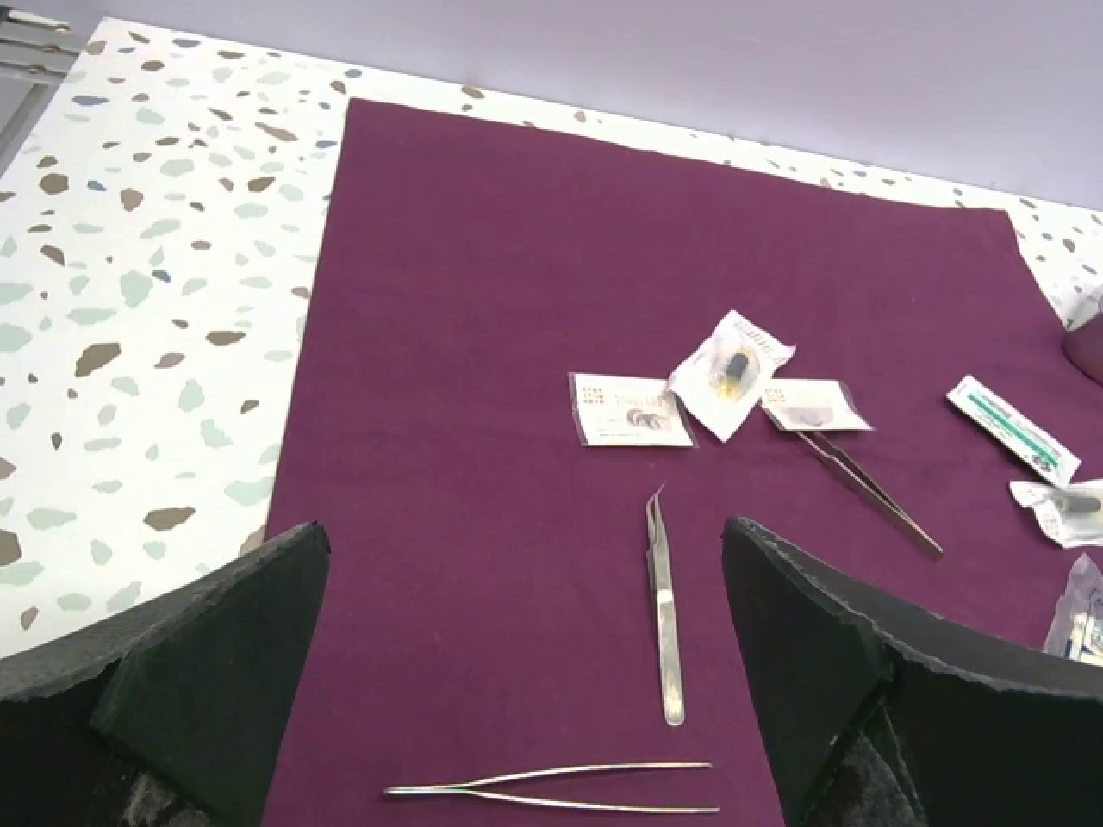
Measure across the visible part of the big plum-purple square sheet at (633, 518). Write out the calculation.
Physical size ≈ 43.8 cm
Edge pixels: (281, 456), (1058, 595)
Size in pixels = √((1058 − 281)² + (595 − 456)²) = 789 px
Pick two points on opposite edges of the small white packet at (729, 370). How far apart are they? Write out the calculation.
Physical size ≈ 4.8 cm
Edge pixels: (700, 347), (759, 395)
Size in pixels = √((759 − 700)² + (395 − 347)²) = 76 px
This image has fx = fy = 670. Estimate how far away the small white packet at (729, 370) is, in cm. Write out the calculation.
Distance = focal length × physical size / size in pixels = 670 × 4.8 / 76 = 42.3 cm
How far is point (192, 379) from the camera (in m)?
0.33
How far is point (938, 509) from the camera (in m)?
0.41
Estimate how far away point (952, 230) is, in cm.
62.4
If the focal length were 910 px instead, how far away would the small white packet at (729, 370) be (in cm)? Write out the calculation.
Distance = focal length × physical size / size in pixels = 910 × 4.8 / 76 = 57.5 cm
